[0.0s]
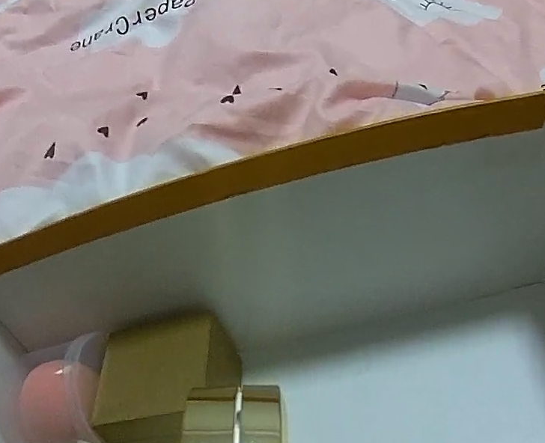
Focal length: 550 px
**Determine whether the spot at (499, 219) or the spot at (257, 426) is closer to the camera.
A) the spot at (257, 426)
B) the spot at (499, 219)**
A

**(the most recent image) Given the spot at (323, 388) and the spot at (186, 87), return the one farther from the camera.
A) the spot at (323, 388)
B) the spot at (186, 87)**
B

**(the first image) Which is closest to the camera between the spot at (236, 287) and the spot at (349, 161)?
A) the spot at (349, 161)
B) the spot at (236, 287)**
A

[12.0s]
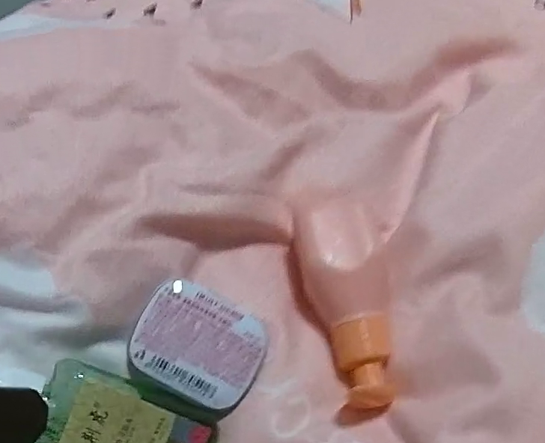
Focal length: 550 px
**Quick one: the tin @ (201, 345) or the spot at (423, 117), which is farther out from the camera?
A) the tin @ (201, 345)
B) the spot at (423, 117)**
B

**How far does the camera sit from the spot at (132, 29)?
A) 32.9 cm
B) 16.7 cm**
A

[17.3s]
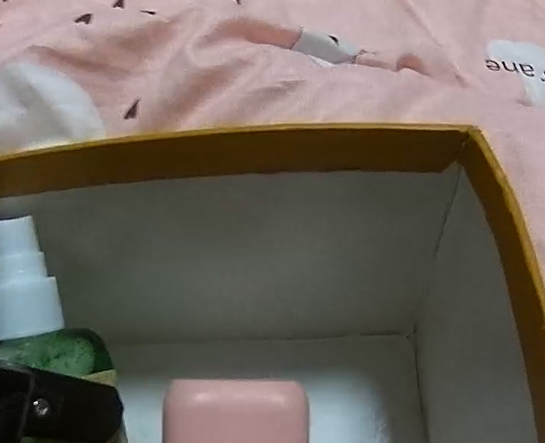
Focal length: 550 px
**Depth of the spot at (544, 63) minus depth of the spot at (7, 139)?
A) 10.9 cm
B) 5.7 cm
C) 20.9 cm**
C

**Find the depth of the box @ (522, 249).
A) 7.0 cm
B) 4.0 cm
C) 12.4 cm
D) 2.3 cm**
C

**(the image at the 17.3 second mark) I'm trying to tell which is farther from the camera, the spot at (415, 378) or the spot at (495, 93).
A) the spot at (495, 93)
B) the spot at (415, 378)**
A

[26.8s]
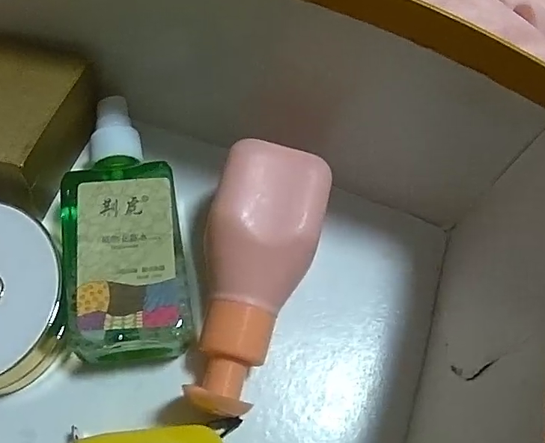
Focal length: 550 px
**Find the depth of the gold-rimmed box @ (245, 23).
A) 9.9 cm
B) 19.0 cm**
B

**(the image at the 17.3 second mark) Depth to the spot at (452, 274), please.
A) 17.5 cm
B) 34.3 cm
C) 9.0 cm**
A

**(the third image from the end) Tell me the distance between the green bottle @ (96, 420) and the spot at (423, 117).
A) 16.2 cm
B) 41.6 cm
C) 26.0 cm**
C

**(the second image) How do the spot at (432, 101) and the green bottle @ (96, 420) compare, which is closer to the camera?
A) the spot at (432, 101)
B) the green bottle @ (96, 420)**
B

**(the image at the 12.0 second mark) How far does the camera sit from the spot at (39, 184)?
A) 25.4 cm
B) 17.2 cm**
A

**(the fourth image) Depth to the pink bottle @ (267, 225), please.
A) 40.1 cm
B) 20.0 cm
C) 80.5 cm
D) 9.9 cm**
B

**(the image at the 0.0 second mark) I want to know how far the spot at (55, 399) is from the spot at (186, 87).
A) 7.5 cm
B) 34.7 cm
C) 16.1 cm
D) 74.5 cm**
B

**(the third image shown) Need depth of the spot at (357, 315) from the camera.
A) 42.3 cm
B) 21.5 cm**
B

